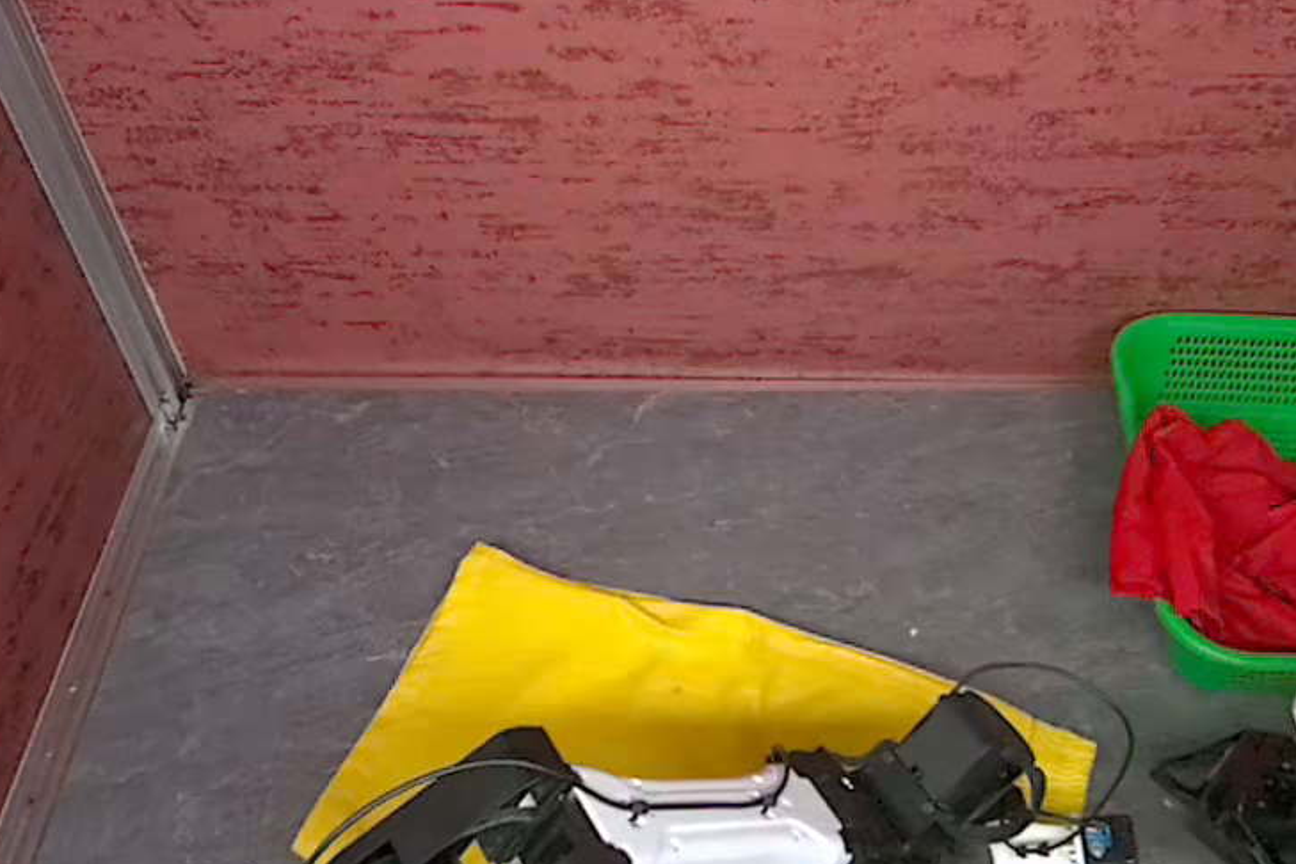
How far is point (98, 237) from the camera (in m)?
1.110
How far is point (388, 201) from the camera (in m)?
1.108
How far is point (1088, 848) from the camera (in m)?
0.764
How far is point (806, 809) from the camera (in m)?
0.655
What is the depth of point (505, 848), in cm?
55.9
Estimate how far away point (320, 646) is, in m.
1.050
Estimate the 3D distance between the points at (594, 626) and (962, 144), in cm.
49.8
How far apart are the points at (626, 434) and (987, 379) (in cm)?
36.1
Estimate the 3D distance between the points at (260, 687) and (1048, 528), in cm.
67.9
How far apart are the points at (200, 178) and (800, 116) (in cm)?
51.3
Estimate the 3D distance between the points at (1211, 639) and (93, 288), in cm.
98.3
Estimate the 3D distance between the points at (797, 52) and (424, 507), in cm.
50.1
